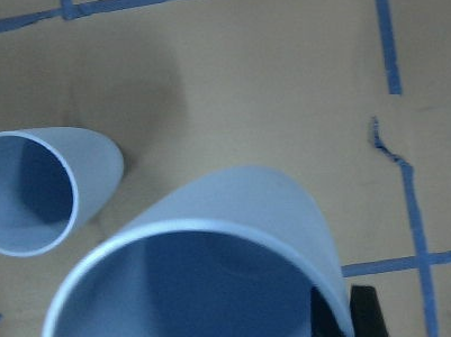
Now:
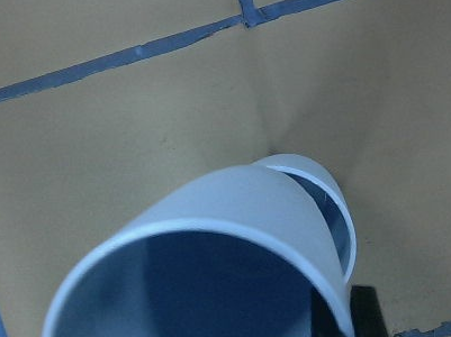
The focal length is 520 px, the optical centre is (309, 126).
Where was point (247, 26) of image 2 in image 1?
[65, 19]
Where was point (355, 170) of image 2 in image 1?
[145, 148]
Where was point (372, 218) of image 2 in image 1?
[156, 190]
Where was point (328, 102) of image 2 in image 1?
[127, 90]
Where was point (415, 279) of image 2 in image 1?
hidden
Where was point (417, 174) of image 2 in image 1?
[195, 158]
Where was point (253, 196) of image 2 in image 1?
moved
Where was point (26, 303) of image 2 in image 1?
out of view
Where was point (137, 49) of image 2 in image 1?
out of view
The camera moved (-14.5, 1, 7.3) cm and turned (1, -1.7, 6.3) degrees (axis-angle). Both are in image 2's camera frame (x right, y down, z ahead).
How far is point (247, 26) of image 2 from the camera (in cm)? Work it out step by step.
Match in image 1: (65, 19)
Lens distortion: small
Corrected for the turn = (65, 19) rotated by (-1, 1.7, -6.3) degrees = (75, 56)
Disparity in x = 75 − 247 = -172 px
Pixels from centre = 75 − 309 = -234 px
Depth = (focal length × move right − pixels from centre × move ahead) / disparity = (520 × (-14.5) − (-234) × 7.3) / (-172) = (-7540 − (-1708.2)) / (-172) = -5831.8 / (-172) = 33.9 cm
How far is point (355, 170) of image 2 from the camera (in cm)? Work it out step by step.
Match in image 1: (145, 148)
Lens distortion: small
Corrected for the turn = (145, 148) rotated by (-1, 1.7, -6.3) degrees = (165, 174)
Disparity in x = 165 − 355 = -190 px
Pixels from centre = 165 − 309 = -144 px
Depth = (focal length × move right − pixels from centre × move ahead) / disparity = (520 × (-14.5) − (-144) × 7.3) / (-190) = (-7540 − (-1051.2)) / (-190) = -6488.8 / (-190) = 34.2 cm
